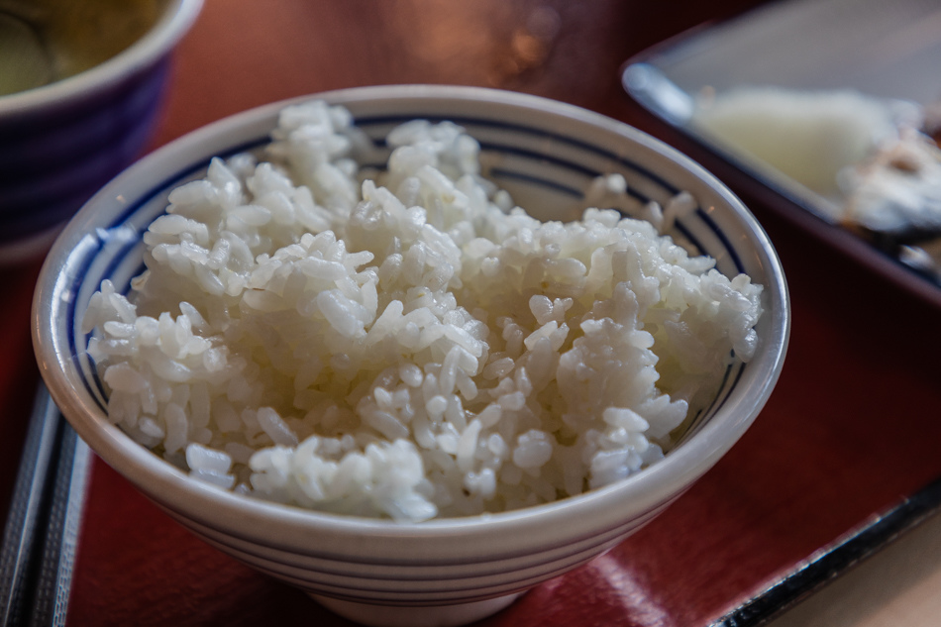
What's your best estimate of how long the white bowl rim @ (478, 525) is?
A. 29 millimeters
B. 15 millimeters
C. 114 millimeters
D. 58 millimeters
C

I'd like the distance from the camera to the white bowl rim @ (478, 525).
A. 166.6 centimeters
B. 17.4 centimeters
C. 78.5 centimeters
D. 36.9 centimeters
B

